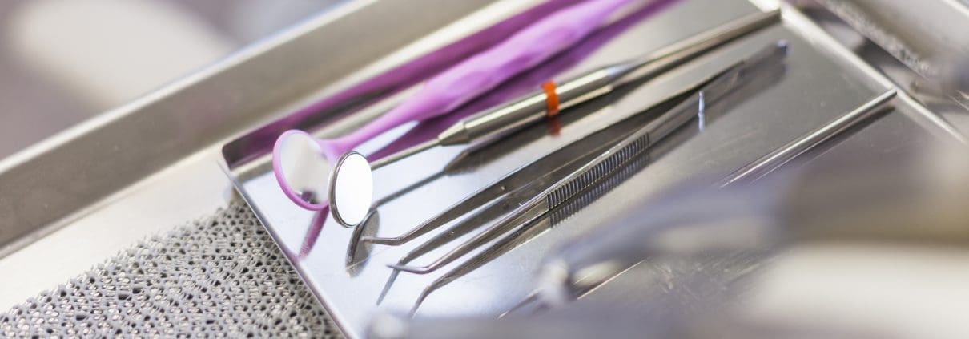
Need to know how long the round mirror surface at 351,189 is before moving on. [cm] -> Approx. 2 cm
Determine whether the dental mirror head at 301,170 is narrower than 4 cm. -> Yes
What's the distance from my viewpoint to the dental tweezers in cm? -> Approx. 43 cm
